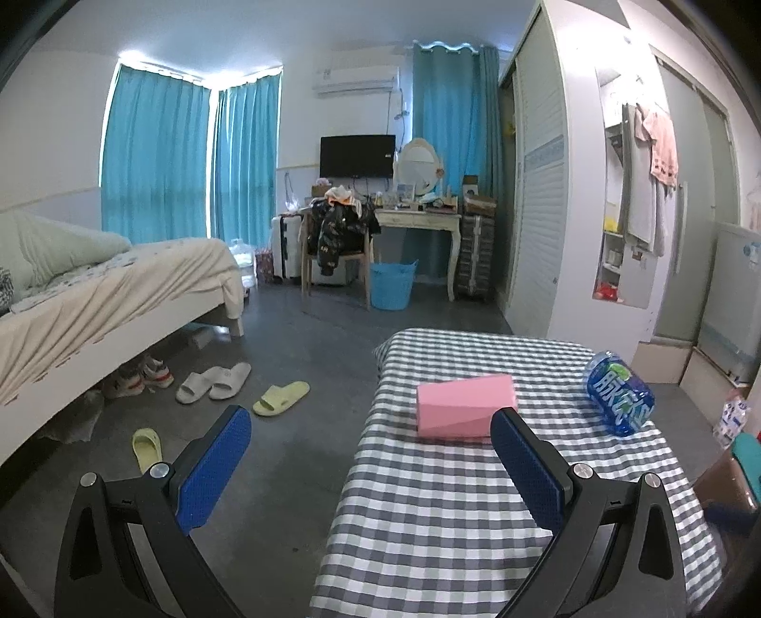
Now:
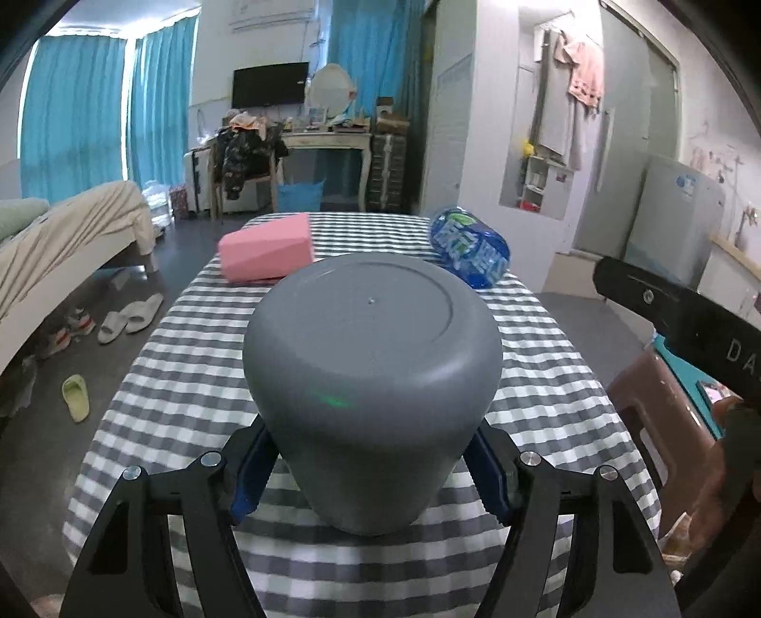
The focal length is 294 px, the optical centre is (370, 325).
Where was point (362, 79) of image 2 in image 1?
[447, 155]
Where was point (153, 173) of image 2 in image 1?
[238, 232]
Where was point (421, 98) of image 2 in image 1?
[504, 177]
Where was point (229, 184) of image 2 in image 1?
[324, 259]
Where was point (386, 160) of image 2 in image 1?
[476, 244]
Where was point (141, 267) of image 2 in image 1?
[225, 329]
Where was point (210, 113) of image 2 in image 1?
[298, 179]
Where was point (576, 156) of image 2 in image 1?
[659, 242]
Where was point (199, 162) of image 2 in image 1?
[287, 228]
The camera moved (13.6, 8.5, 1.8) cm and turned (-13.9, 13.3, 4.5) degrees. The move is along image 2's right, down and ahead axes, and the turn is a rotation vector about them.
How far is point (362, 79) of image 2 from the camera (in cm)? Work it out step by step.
Match in image 1: (447, 155)
Lens distortion: too large to triangulate
Estimated depth ≈ 187.3 cm
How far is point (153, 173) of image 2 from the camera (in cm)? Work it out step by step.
Match in image 1: (238, 232)
Lens distortion: too large to triangulate
Estimated depth ≈ 228.1 cm
